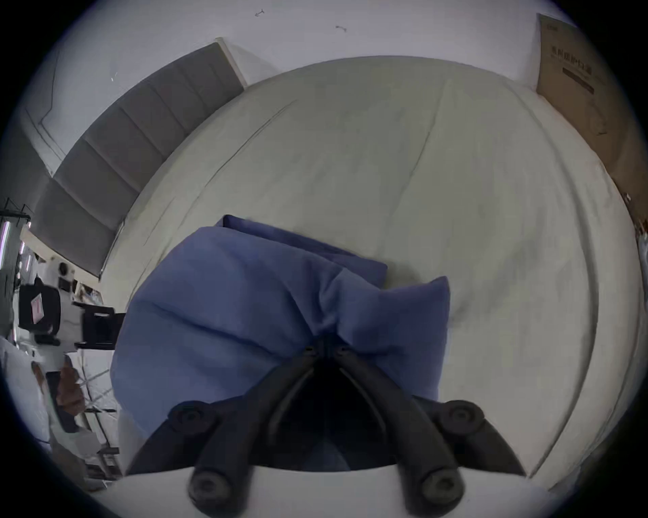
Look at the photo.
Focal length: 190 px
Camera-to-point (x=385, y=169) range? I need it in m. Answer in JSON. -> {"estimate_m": 0.148}
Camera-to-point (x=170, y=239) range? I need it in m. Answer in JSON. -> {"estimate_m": 0.201}
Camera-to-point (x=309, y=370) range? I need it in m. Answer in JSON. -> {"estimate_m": 0.073}
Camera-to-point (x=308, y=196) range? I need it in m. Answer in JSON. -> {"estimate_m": 0.156}
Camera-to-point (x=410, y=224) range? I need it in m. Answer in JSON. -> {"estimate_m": 0.120}
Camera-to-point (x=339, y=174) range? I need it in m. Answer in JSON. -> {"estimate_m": 0.158}
